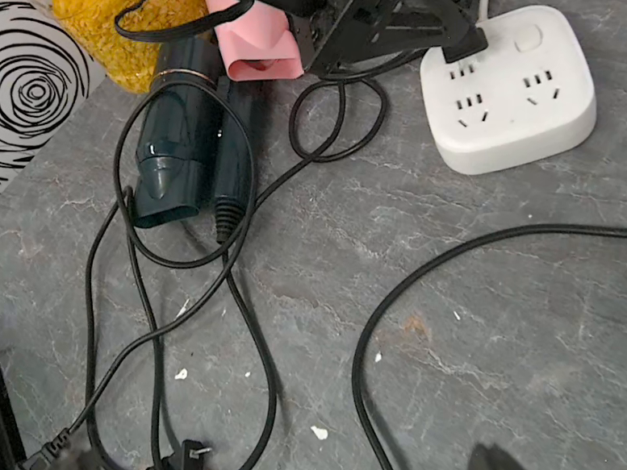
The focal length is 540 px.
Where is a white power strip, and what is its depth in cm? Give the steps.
Pixel: (513, 100)
Edges: (485, 21), (529, 161)
Apparent span = √((529 - 485)² + (161 - 21)²) = 147 px
True span ≈ 9.8 cm
Distance = focal length · true span / apparent span = 540 · 9.8 / 147 = 36.0 cm
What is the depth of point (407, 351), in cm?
32.3
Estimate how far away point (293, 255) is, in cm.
39.6
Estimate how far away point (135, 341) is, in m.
0.418
